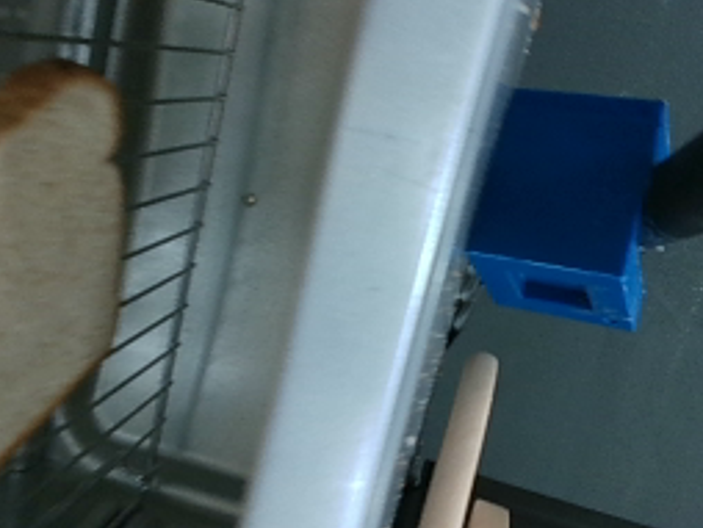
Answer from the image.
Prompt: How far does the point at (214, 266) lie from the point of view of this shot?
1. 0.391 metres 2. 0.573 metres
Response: 1. 0.391 metres

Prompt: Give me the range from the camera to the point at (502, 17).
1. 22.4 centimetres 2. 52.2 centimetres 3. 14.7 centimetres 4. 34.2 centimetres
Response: 3. 14.7 centimetres

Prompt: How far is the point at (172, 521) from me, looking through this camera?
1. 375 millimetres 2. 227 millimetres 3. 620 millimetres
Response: 1. 375 millimetres

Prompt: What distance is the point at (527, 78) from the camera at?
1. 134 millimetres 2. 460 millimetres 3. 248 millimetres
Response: 2. 460 millimetres

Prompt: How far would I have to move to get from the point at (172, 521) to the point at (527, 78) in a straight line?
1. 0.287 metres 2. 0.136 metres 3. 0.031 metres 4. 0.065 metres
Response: 1. 0.287 metres

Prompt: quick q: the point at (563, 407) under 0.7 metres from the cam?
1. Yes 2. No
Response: 1. Yes

